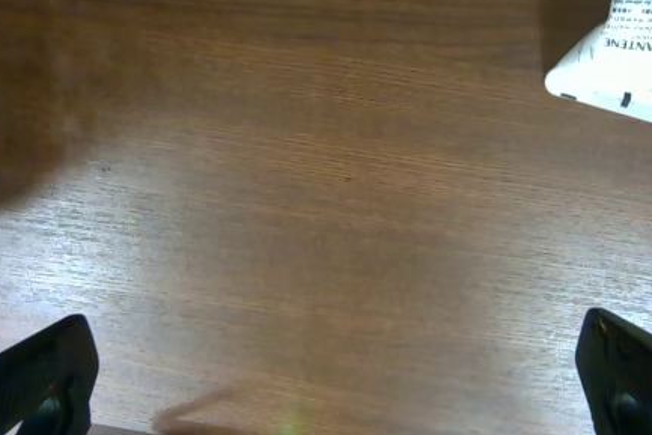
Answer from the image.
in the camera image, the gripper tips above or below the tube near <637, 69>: below
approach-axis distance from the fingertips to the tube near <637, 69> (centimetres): 13
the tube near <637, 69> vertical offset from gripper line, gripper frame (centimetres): 2 up
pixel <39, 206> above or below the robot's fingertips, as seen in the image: above
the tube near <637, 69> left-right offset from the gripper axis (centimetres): 13 right
